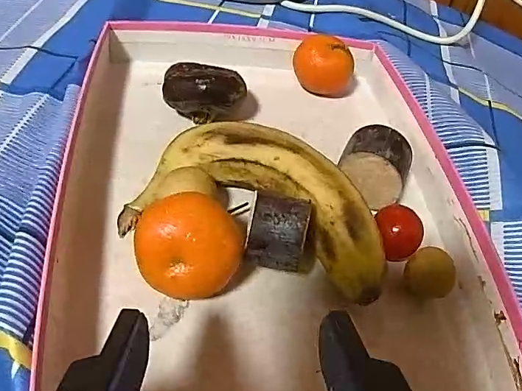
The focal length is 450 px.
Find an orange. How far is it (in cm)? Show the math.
Pixel: (188, 244)
Edge pixels: (133, 245), (242, 245)
Apparent size = 242 − 133 = 109 px
Real size ≈ 4.0 cm
Depth = focal length × real size ÷ apparent size = 450 × 4.0 ÷ 109 = 16.5 cm
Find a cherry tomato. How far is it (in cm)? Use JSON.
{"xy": [401, 231], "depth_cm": 19.2}
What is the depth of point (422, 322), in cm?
18.6
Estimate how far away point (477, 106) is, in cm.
32.5
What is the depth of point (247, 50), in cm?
28.5
